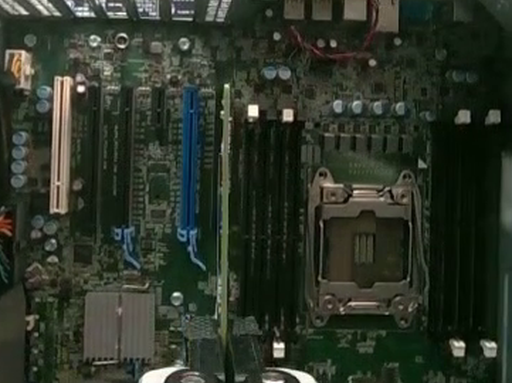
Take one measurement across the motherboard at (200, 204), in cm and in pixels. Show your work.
Real size ≈ 31.5 cm
Edges: (13, 203), (496, 208)
Size in the image = √((496 - 13)² + (208 - 203)²) = 483 px
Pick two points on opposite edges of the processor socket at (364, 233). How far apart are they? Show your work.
Real size ≈ 8.3 cm
Edges: (361, 314), (366, 186)
Size in the image = √((366 - 361)² + (314 - 186)²) = 128 px
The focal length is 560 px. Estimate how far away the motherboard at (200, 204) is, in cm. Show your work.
Depth = focal length × real size / size in the image = 560 × 31.5 / 483 = 36.5 cm
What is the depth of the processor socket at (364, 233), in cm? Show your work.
Depth = focal length × real size / size in the image = 560 × 8.3 / 128 = 36.3 cm
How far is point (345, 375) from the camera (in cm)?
36.4
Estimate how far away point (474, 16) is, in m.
0.372
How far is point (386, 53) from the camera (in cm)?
37.1
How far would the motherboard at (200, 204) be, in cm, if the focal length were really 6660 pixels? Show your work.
Depth = focal length × real size / size in the image = 6660 × 31.5 / 483 = 434.3 cm
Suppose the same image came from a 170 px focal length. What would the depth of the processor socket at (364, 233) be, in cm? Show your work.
Depth = focal length × real size / size in the image = 170 × 8.3 / 128 = 11.0 cm
